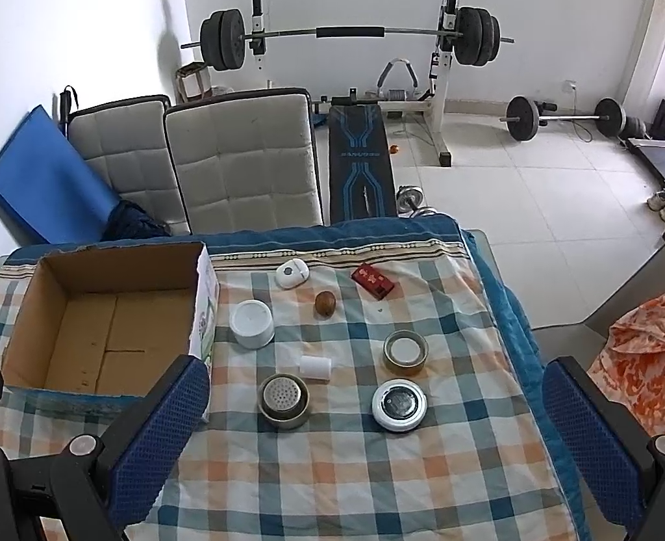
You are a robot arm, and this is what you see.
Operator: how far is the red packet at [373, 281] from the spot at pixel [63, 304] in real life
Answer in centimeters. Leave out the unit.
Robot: 57.4
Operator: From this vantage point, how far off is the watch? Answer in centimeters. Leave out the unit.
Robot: not visible
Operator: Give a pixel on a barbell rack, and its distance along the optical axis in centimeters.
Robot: [352, 32], 167.0 centimeters
